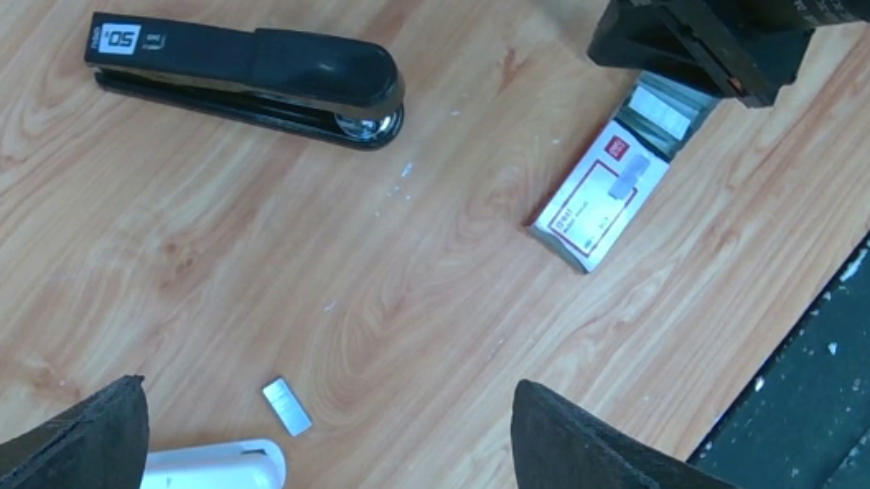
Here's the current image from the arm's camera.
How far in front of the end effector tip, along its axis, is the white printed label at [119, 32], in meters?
~0.216 m

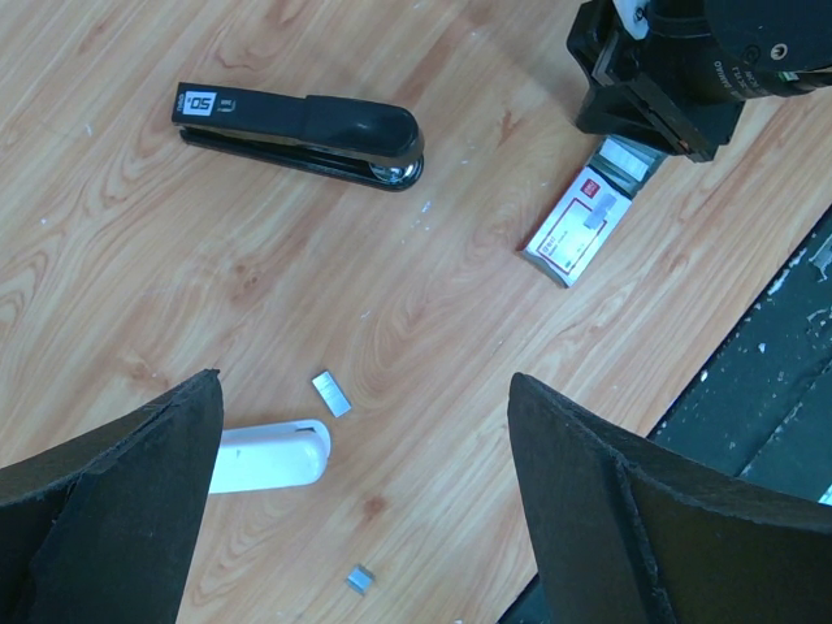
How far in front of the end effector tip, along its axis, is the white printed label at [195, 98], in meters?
~0.216 m

